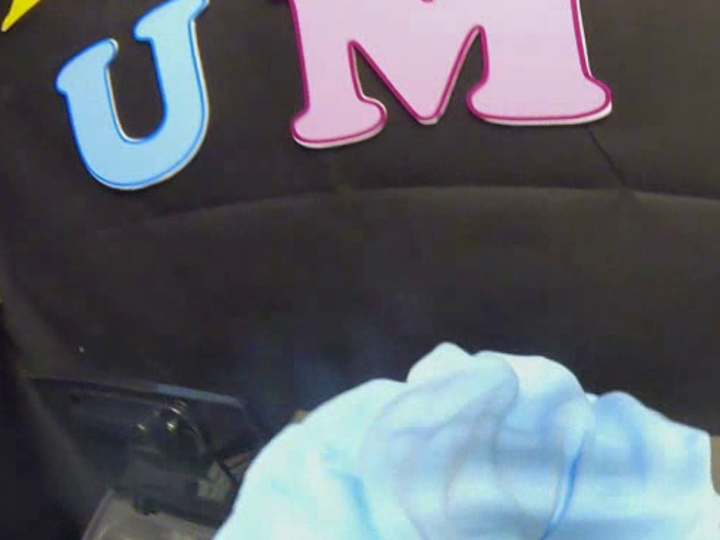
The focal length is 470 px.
From where the picture was taken, the spot at pixel column 701, row 168 is about 391 mm away.
Comparing the spot at pixel column 562, row 90 with the spot at pixel column 462, row 277, the nearer to the camera is the spot at pixel column 562, row 90.
For the spot at pixel column 570, row 81 versus the spot at pixel column 439, row 110, closer to the camera is the spot at pixel column 570, row 81.
